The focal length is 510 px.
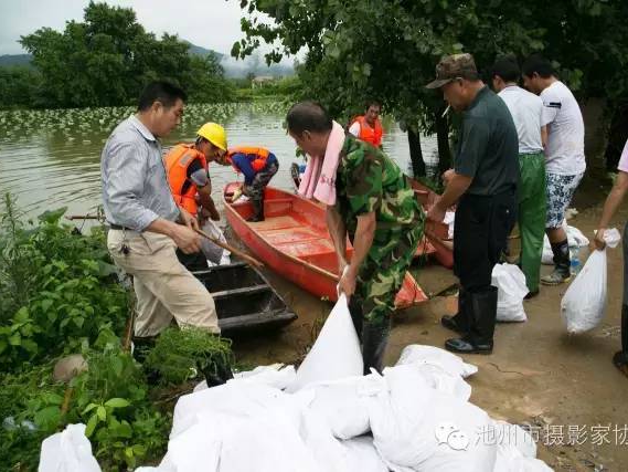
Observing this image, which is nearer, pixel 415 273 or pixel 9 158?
pixel 415 273

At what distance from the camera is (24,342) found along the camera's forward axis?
11.7ft

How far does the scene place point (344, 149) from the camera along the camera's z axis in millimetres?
2477

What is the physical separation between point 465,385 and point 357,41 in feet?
13.7

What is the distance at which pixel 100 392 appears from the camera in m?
2.90

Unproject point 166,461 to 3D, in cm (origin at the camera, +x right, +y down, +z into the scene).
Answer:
(-57, 86, 198)

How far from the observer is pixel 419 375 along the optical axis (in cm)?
245

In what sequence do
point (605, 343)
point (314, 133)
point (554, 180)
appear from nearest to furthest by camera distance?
1. point (314, 133)
2. point (605, 343)
3. point (554, 180)

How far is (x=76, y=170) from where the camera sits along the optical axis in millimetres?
13452

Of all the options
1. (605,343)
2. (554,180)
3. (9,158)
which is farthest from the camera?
(9,158)

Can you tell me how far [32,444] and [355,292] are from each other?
191 cm

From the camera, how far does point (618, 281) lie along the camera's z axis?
467cm

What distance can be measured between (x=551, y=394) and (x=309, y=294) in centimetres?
283

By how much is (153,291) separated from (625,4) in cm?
747

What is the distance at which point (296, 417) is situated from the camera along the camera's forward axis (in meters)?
2.10

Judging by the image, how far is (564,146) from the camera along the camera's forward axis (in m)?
4.26

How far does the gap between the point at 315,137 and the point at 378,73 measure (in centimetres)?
474

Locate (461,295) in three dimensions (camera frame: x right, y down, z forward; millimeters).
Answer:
(1085, 437, 3726)

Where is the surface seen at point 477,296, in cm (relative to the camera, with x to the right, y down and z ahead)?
(110, 41, 343)

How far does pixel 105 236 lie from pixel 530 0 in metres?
5.86

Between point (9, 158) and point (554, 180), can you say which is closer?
point (554, 180)

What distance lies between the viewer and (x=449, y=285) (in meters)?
5.35

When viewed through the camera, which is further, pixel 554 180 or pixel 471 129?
pixel 554 180
